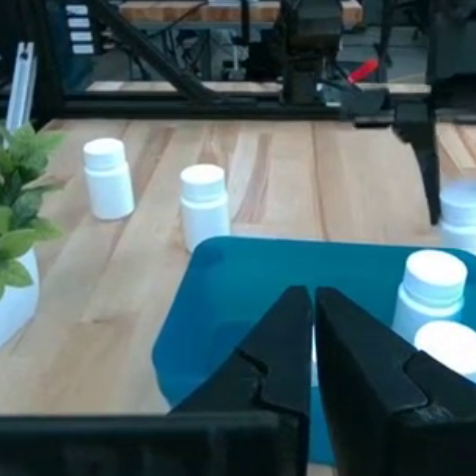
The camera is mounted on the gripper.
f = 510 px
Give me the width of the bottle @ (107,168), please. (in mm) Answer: 40 mm
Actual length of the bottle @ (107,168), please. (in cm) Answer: 7.7 cm
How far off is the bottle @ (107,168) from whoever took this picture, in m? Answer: 0.469 m
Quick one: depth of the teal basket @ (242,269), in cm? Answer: 34.8 cm
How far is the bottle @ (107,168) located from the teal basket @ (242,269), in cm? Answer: 19.6 cm
